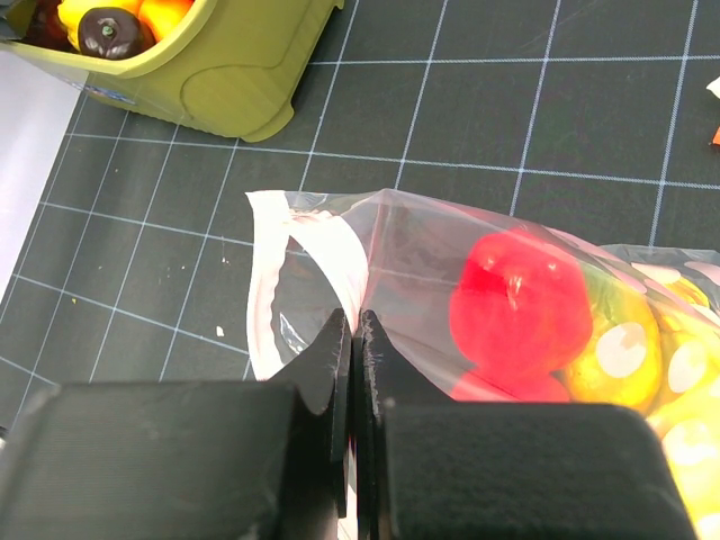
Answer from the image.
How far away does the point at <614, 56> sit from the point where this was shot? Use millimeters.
368
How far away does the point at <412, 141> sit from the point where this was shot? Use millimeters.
422
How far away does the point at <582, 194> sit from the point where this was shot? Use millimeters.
353
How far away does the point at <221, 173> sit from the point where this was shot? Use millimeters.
505
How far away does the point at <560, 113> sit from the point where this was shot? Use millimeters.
374
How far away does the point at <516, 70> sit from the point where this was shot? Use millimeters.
398
